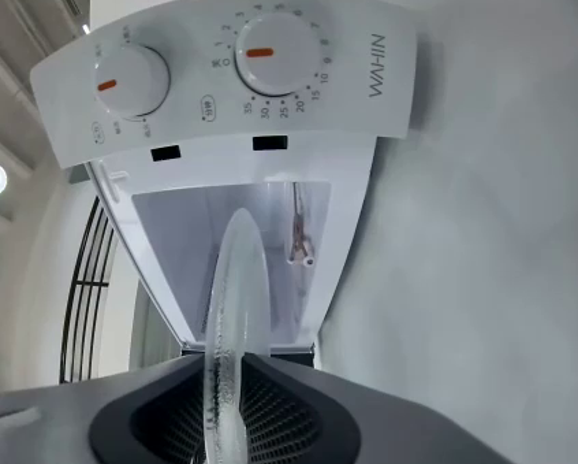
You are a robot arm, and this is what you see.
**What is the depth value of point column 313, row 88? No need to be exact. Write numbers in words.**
Ten centimetres

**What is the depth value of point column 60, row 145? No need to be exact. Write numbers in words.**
Eight centimetres

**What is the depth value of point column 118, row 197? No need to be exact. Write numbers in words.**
Fourteen centimetres

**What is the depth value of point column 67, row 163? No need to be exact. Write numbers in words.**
Nine centimetres

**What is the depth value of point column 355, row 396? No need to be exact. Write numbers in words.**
Seven centimetres

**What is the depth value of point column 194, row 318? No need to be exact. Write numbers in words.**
Twenty-nine centimetres

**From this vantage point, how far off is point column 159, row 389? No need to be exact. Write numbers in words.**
Five centimetres

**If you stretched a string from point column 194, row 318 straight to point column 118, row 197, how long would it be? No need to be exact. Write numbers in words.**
Twenty-three centimetres

